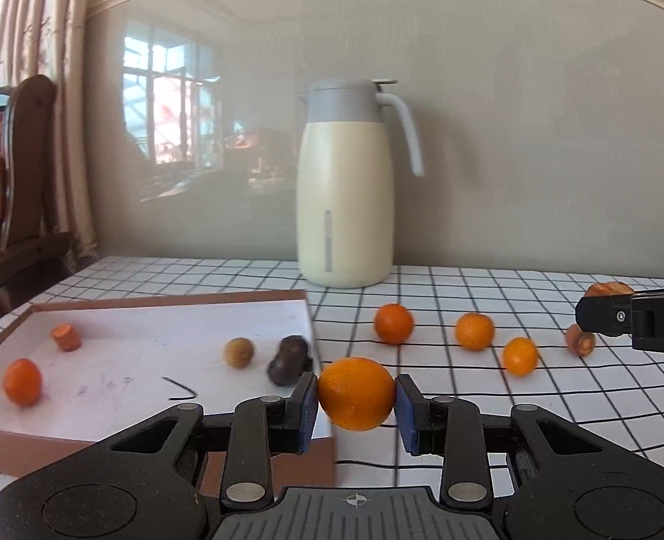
Estimate the camera's range to the tray at 134,398. Measure in centimeters.
=> about 27.8 centimetres
When you look at this picture and think about how far things are from the camera, which would you say is nearer, point 542,305 or the orange at 355,393?
=> the orange at 355,393
Is the wall panel at 533,155 in front of point 154,322, as seen from the camera?
=> no
What's the range from the camera to point 574,79? Measure in centimeters.
=> about 47.9 centimetres
please estimate depth for point 555,86
Measure in centimeters.
=> about 49.2 centimetres
Tell me the distance between the camera and point 458,21. Measure in centimeters.
=> about 49.0 centimetres
Which is the more distant of point 620,359 and point 297,13?
=> point 297,13
